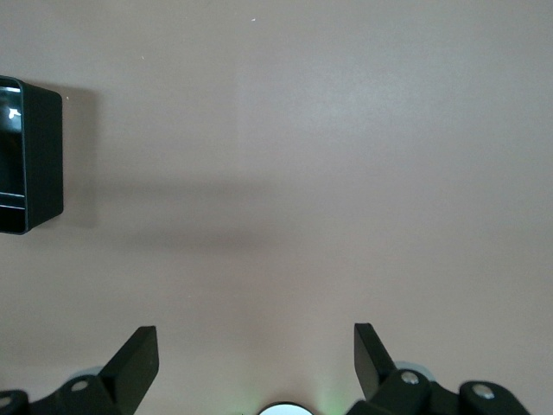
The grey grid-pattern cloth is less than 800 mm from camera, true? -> I can't see the grey grid-pattern cloth here.
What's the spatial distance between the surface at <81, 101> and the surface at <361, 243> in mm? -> 565 mm.
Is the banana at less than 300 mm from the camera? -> I can't answer that: there isn't a banana in the photo.
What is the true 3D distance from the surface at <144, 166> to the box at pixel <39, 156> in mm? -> 161 mm.
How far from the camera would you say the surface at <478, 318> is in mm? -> 647 mm.
